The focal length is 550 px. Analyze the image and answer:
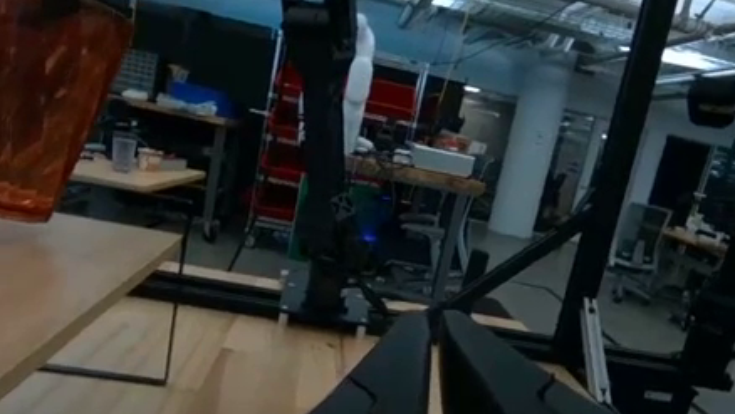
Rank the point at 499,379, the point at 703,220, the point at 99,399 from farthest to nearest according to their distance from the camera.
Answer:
the point at 703,220, the point at 99,399, the point at 499,379

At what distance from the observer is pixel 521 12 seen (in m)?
4.855

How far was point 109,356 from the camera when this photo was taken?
559mm

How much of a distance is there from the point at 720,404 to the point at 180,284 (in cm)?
318.6

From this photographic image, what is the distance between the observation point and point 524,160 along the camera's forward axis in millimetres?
4997

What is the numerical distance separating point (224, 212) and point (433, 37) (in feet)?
8.126

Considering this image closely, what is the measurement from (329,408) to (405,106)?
4041mm

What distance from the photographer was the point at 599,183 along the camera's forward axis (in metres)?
0.747

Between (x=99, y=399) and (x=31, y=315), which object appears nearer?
(x=31, y=315)

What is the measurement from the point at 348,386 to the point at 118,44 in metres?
0.418

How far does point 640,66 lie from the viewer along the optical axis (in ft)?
2.364

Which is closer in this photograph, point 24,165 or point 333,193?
point 24,165

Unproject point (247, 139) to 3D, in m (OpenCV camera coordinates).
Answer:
(-0.853, -0.474, 3.982)

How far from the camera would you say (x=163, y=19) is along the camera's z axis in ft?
12.711

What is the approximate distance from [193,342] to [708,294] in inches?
29.41

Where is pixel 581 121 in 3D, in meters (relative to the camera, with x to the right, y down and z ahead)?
(1.952, -0.776, 4.918)

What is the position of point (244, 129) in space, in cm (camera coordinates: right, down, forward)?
(-87.2, -54.2, 396.2)

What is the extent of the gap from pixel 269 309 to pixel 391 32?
14.964 feet

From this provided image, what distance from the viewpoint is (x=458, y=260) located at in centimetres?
283.6

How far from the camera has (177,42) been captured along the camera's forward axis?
387.5cm

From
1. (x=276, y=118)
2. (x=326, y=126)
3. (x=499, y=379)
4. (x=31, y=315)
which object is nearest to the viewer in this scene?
(x=499, y=379)

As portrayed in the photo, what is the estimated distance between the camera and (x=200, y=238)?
3755 mm

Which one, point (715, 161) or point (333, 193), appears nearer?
point (333, 193)
